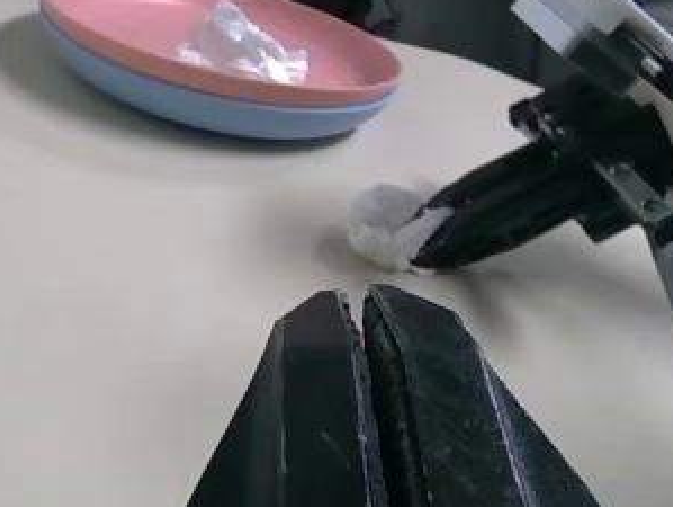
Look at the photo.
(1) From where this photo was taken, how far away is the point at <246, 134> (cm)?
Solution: About 41.5 centimeters.
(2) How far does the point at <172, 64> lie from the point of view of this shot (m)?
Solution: Around 0.390 meters.
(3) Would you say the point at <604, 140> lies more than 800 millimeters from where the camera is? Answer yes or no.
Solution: No
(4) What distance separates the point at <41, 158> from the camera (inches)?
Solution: About 14.1 inches from the camera.
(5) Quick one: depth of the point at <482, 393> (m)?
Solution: The camera is 0.075 meters from the point at <482, 393>.
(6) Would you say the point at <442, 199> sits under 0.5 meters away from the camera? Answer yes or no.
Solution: Yes
